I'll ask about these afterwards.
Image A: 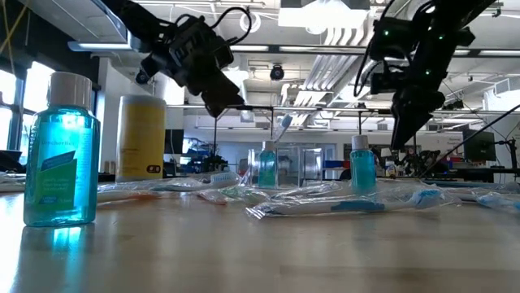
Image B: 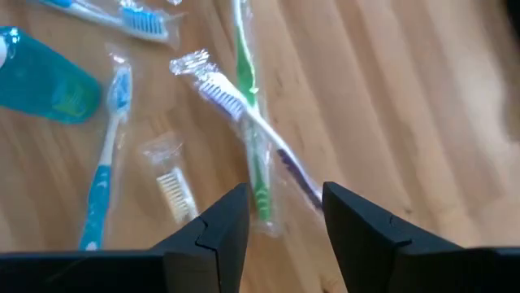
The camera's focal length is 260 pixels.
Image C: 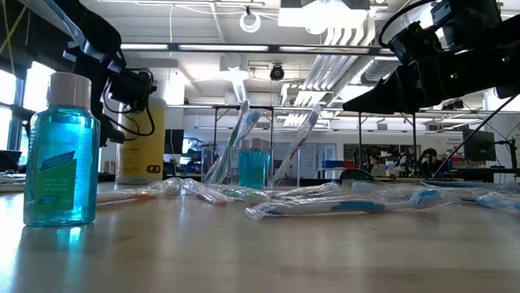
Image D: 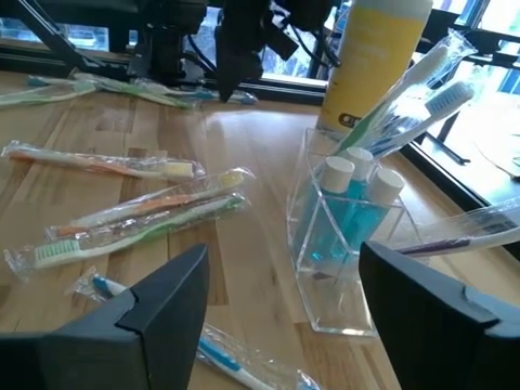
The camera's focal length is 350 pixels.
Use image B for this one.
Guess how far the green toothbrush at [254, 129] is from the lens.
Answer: 17.2 cm
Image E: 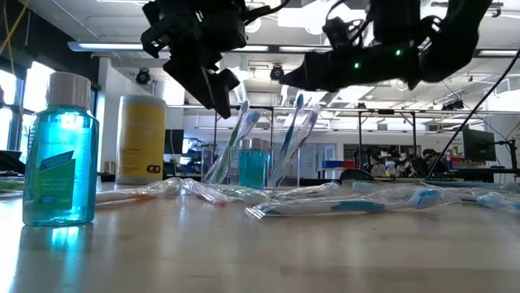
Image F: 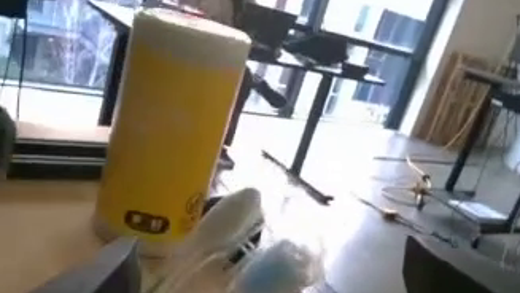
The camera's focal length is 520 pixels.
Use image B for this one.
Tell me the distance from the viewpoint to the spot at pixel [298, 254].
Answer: 18.6 cm
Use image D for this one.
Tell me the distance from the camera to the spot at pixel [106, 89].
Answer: 53.4 cm
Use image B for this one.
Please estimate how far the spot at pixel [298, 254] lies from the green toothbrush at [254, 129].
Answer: 9.3 cm
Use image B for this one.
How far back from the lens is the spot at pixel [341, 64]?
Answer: 19.5 cm
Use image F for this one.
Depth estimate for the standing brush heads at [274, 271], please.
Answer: 20.3 cm
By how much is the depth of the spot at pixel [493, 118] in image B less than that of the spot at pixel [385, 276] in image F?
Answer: 222.8 cm
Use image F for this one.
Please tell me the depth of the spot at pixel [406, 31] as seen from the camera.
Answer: 497.8 cm
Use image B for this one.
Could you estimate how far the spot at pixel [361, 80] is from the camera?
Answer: 19.6 cm
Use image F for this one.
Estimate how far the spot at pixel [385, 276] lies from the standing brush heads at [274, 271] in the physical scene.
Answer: 237.3 cm
